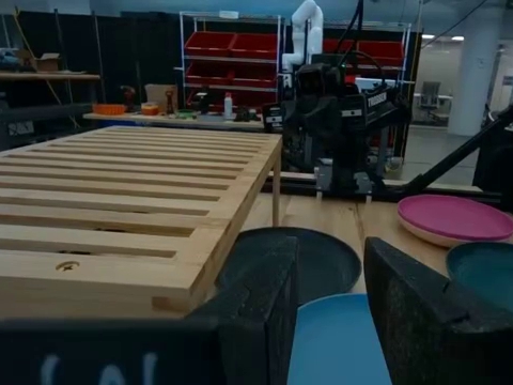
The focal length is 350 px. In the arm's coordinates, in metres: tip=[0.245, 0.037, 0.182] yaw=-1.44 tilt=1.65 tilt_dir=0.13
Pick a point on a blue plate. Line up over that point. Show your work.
Blue plate: pixel (338, 357)
Spot straight below the gripper: (332, 320)
Offset right in the picture ≈ 0.029 m
Offset up in the picture ≈ 0.160 m (measured parallel to the ground, though from here the point appears below the landing spot)
Picture right, in the arm's axes = (cos(yaw), sin(yaw)) = (cos(-1.44), sin(-1.44)) = (0.130, -0.991)
Picture up, in the arm's axes = (-sin(yaw), cos(yaw)) = (0.991, 0.130)
Move = offset right × picture right + offset up × picture up = 0.029 × (0.130, -0.991) + 0.160 × (0.991, 0.130) = (0.162, -0.008) m
Goal = tip + move = (0.245, 0.037) + (0.162, -0.008) = (0.407, 0.029) m
Length of the move = √(0.162² + (-0.008)²) = 0.162 m
Lined up already (within 0.02 m)? 0.162 ≥ 0.02, so no
